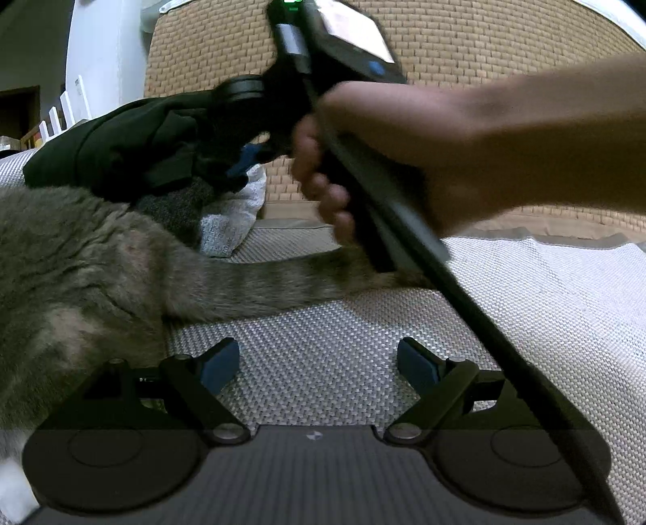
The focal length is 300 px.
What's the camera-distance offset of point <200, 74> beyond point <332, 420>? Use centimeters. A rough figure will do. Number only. 27
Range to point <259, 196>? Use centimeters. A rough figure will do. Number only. 35
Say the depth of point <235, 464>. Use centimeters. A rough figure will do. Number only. 5
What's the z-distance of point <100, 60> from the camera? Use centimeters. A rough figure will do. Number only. 164
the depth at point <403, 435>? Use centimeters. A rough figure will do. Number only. 6
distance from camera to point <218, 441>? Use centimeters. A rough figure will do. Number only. 6
